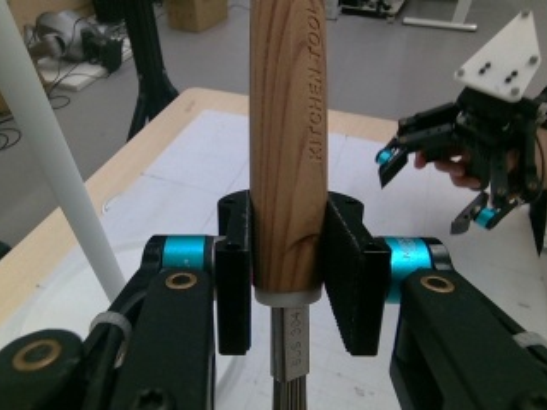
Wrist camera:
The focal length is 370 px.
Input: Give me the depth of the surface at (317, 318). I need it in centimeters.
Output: 36.7
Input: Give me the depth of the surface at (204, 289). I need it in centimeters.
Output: 6.8
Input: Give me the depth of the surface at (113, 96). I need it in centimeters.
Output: 201.1
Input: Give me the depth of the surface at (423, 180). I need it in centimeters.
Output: 52.7
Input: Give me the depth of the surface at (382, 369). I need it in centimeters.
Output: 33.2
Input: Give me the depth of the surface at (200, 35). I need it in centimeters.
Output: 270.7
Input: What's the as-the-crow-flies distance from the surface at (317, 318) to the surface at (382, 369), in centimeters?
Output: 7.2
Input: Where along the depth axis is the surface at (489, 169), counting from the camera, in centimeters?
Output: 33.8
